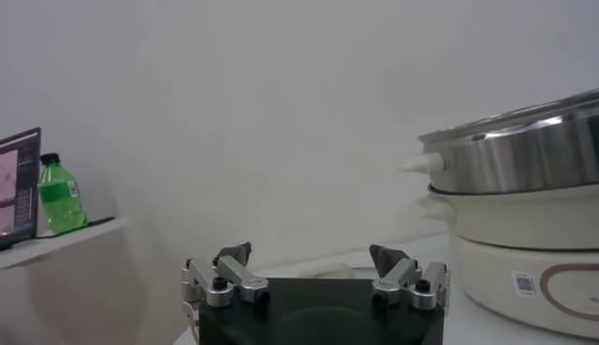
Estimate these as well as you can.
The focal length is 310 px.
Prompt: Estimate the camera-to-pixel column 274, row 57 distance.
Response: 69 cm

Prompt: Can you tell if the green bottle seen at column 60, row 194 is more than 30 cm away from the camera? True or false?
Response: True

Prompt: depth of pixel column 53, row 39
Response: 78 cm

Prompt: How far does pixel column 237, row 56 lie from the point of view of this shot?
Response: 70 cm

